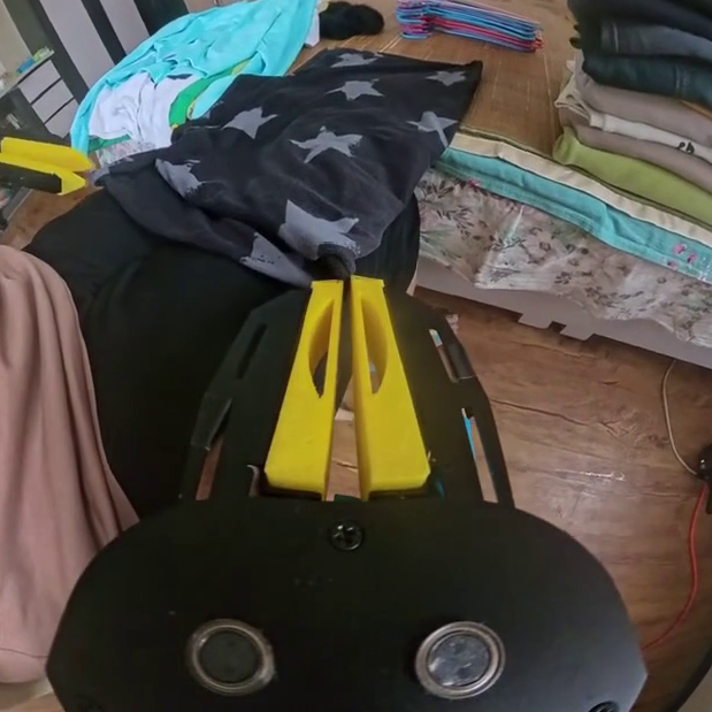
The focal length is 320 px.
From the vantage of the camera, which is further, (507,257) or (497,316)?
(497,316)

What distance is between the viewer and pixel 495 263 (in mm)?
570

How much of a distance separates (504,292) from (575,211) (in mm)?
391

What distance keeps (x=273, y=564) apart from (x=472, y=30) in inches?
40.22

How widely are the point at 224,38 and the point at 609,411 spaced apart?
1.495m

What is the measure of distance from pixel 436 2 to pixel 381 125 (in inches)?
23.41

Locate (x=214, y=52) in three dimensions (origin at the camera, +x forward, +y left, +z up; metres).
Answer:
(0.480, 0.338, 0.687)

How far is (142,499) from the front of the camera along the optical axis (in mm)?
168

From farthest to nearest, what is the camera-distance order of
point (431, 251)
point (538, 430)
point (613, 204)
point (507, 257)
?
point (538, 430) > point (431, 251) > point (507, 257) > point (613, 204)

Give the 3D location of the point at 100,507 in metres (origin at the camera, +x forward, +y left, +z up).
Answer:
(0.153, 0.153, -0.103)

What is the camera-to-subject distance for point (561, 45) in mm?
521

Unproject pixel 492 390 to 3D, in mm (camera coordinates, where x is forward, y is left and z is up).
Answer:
(873, -384, -107)

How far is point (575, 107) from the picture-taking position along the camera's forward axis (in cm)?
33.2

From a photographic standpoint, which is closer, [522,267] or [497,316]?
[522,267]

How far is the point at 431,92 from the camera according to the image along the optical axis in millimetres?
399

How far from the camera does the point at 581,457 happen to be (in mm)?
787

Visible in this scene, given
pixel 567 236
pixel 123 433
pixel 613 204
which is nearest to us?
pixel 123 433

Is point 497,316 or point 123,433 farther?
point 497,316

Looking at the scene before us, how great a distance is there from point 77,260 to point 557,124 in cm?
73.5

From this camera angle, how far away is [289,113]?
0.398 metres

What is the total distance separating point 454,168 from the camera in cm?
42.6

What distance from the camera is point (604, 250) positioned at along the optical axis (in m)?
0.432

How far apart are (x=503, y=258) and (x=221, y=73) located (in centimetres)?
71.7
